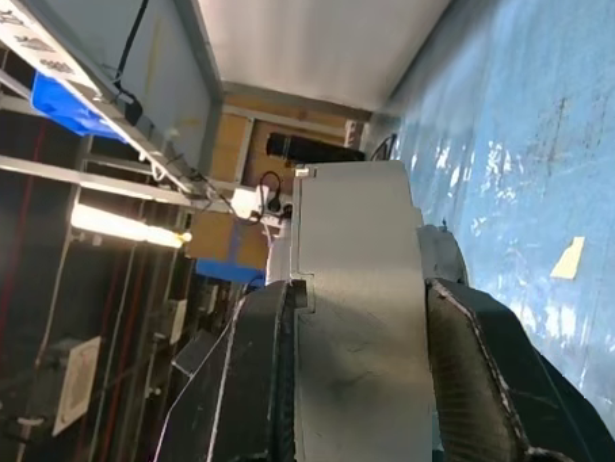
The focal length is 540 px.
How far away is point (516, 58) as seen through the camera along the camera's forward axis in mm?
444

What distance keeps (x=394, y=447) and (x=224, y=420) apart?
4.6 centimetres

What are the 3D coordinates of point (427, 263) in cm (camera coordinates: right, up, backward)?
(2.2, -0.6, -10.0)

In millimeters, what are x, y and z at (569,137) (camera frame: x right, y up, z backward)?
(157, 56, -326)

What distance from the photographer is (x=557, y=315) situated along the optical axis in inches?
11.63

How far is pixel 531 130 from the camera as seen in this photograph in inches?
15.03

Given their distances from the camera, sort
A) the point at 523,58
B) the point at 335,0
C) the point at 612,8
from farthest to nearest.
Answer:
1. the point at 335,0
2. the point at 523,58
3. the point at 612,8

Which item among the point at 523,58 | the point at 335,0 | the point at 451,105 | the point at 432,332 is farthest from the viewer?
the point at 335,0

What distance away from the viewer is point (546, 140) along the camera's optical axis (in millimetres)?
356

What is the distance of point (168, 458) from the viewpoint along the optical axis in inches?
2.45

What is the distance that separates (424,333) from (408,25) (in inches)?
31.93

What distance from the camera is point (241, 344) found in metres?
0.074

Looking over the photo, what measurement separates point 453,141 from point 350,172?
1.596 ft

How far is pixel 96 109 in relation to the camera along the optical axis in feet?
1.998

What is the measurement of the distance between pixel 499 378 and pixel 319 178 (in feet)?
0.212

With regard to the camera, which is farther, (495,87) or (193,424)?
(495,87)

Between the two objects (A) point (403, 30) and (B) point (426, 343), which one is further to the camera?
(A) point (403, 30)

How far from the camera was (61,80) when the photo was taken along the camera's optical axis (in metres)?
0.528

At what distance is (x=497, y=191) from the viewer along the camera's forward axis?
1.385ft

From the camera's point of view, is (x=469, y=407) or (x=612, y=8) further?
(x=612, y=8)

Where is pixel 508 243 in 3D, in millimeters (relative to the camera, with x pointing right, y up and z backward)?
(142, -9, -381)

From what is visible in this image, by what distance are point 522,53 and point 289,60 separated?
640 mm
